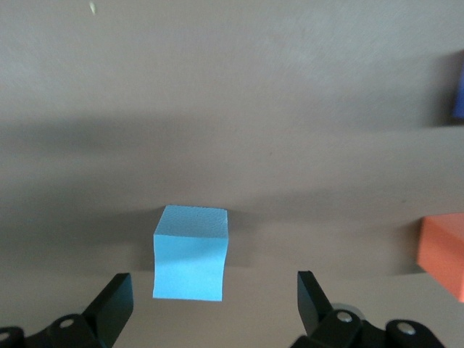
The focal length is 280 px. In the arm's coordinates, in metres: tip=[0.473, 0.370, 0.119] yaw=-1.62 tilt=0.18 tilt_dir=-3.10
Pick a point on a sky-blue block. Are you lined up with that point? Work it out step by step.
Sky-blue block: pixel (191, 237)
Where the gripper would land: (219, 201)
Gap right in the picture ≈ -0.021 m
Gap up in the picture ≈ -0.004 m
Picture right, in the arm's axes = (cos(yaw), sin(yaw)) = (cos(-1.62), sin(-1.62)) = (-0.049, -0.999)
Picture up, in the arm's axes = (-sin(yaw), cos(yaw)) = (0.999, -0.049)
Move = gap right × picture right + gap up × picture up = -0.021 × (-0.049, -0.999) + (-0.004) × (0.999, -0.049) = (-0.003, 0.021) m
New position = tip + move = (0.473, 0.370) + (-0.003, 0.021) = (0.470, 0.391) m
Length of the move = √((-0.003)² + 0.021²) = 0.021 m
Lined up (within 0.02 m)? 0.021 ≥ 0.02, so no
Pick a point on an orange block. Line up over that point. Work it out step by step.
Orange block: pixel (440, 257)
Where the gripper would land: (219, 201)
Gap right in the picture ≈ 0.214 m
Gap up in the picture ≈ -0.051 m
Picture right, in the arm's axes = (cos(yaw), sin(yaw)) = (cos(-1.62), sin(-1.62)) = (-0.049, -0.999)
Picture up, in the arm's axes = (-sin(yaw), cos(yaw)) = (0.999, -0.049)
Move = gap right × picture right + gap up × picture up = 0.214 × (-0.049, -0.999) + (-0.051) × (0.999, -0.049) = (-0.061, -0.211) m
New position = tip + move = (0.473, 0.370) + (-0.061, -0.211) = (0.412, 0.159) m
Length of the move = √((-0.061)² + (-0.211)²) = 0.220 m
Lined up to begin with (within 0.02 m)? 0.220 ≥ 0.02, so no
